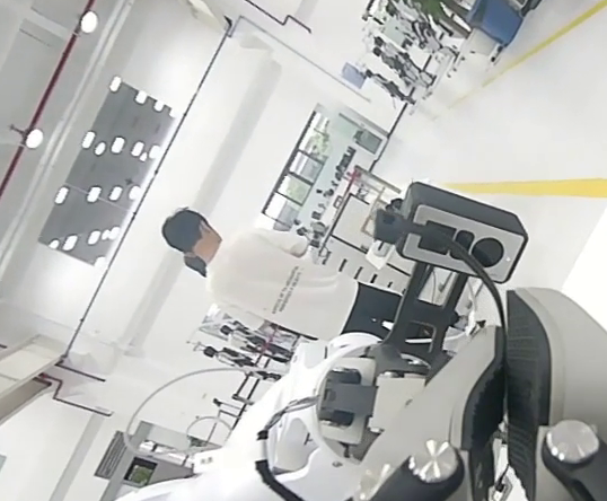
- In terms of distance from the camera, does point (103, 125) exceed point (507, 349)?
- yes
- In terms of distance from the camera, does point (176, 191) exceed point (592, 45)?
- yes
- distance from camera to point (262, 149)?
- Estimated at 7.38 m.
